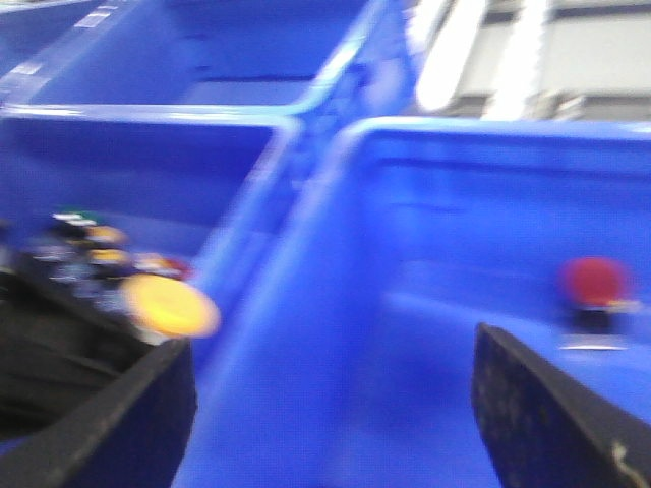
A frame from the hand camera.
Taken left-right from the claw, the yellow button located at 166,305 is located 7 cm to the left.
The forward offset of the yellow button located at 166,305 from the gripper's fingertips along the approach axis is 10 cm.
